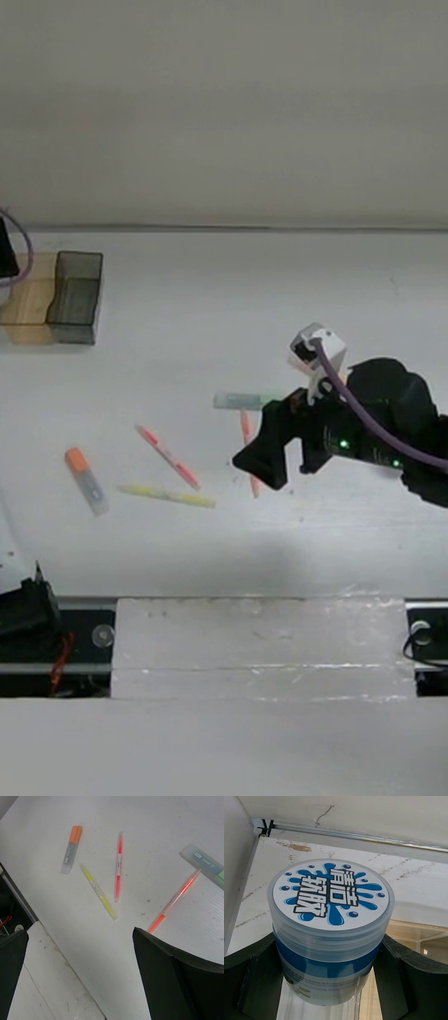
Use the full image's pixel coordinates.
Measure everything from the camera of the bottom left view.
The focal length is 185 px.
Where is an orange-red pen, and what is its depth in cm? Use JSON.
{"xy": [174, 902], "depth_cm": 32.5}
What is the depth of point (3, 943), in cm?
10.9
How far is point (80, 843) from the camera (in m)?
0.437
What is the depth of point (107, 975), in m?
0.353
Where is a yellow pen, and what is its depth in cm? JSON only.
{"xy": [99, 891], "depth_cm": 39.1}
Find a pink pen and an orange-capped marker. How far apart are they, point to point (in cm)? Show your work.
Pink pen: at (118, 866), depth: about 38.1 cm
Orange-capped marker: at (72, 854), depth: about 43.7 cm
Difference in the image plane: about 10.8 cm
Depth difference = 43.7 - 38.1 = 5.6 cm
Total distance = sqrt(difference in the image plane^2 + depth difference^2) = sqrt(10.8^2 + 5.6^2) = 12.2 cm
